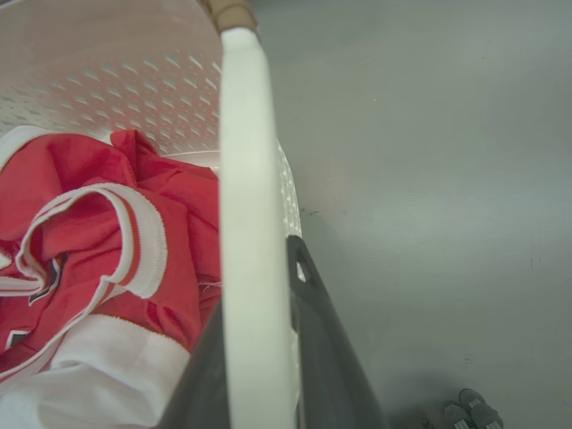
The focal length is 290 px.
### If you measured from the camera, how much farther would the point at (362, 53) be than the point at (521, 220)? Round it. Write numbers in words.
five centimetres

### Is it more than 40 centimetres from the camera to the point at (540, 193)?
no

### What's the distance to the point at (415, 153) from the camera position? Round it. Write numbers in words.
thirty-two centimetres

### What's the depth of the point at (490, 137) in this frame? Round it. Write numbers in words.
thirty-two centimetres

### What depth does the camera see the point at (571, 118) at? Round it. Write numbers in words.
thirty-one centimetres

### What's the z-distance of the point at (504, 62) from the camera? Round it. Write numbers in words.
thirty-four centimetres

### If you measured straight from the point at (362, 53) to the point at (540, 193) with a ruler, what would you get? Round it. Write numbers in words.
twenty-four centimetres

